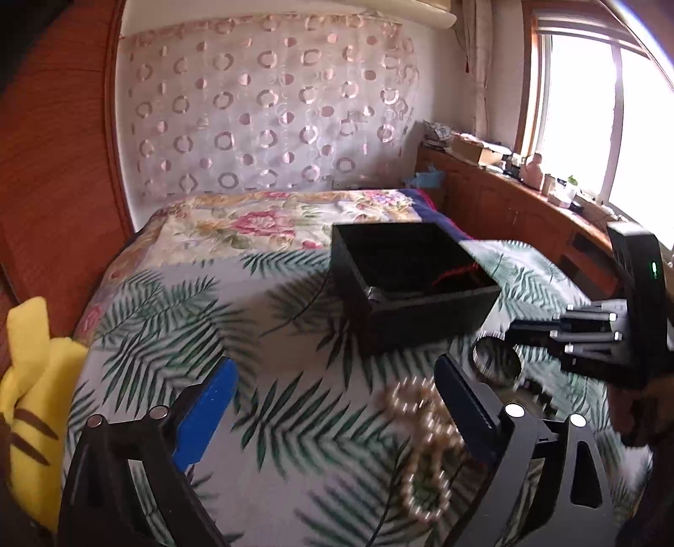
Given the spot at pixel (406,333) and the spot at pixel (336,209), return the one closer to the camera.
spot at pixel (406,333)
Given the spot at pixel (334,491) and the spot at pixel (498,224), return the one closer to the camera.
spot at pixel (334,491)
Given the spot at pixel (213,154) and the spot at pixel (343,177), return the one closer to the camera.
spot at pixel (213,154)
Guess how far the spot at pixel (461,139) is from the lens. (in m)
1.47
